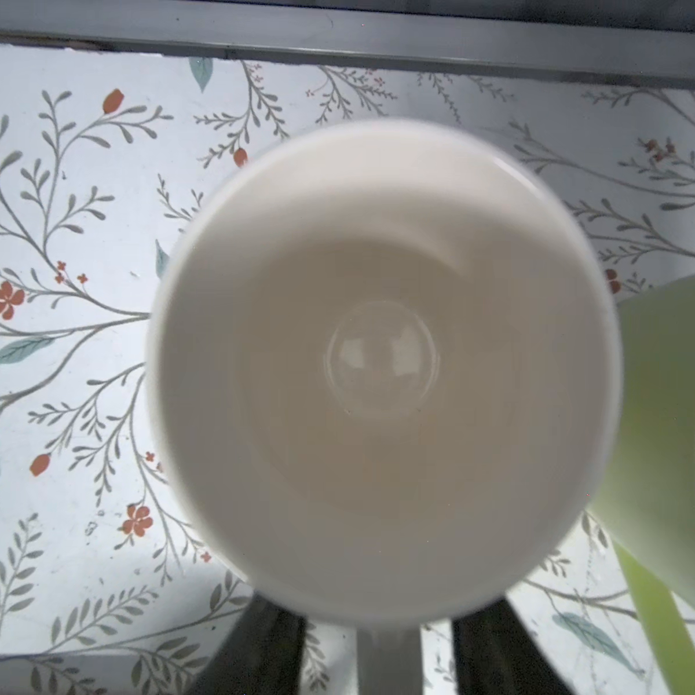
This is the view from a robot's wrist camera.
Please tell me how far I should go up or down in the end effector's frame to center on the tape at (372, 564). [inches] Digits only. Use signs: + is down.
No tape visible.
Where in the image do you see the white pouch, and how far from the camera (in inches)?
No white pouch in view.
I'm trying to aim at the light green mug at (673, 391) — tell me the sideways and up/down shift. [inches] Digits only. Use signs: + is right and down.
2.2, -1.8
